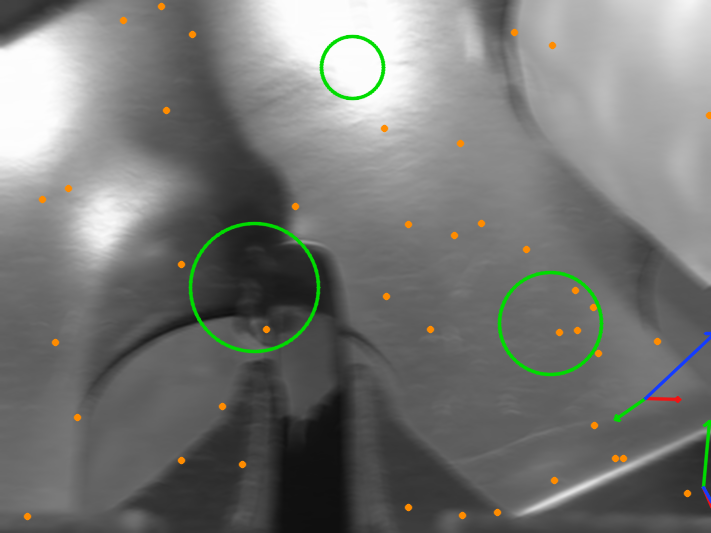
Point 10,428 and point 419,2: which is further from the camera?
point 10,428
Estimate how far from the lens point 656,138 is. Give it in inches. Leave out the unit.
4.7
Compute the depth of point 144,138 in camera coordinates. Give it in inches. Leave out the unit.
6.3
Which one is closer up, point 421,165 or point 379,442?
point 379,442
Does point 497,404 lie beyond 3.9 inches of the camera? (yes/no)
Yes.
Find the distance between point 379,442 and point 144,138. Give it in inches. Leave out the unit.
3.7
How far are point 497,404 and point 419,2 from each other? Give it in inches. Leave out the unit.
4.9
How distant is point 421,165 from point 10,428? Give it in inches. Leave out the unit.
5.0
